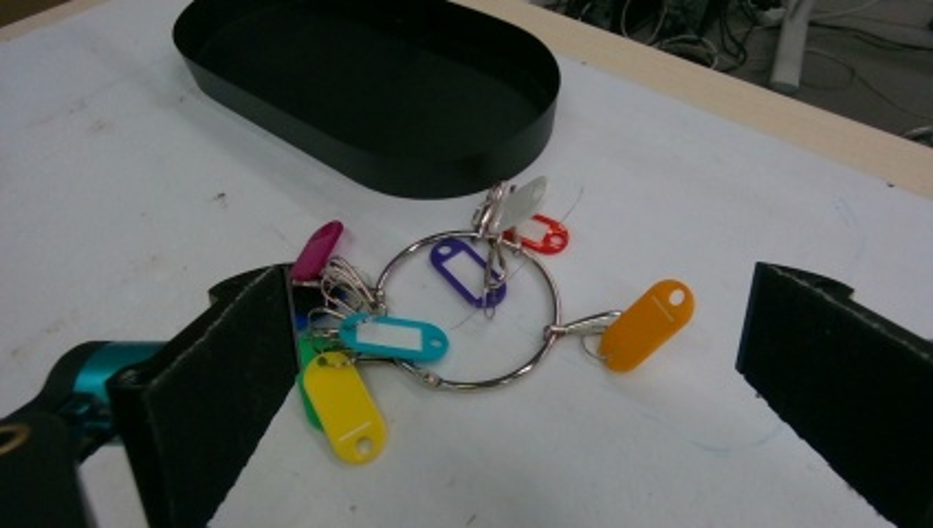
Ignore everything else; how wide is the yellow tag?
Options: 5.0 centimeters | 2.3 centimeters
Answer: 2.3 centimeters
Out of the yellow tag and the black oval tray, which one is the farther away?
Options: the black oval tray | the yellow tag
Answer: the black oval tray
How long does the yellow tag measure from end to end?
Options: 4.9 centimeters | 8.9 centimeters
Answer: 4.9 centimeters
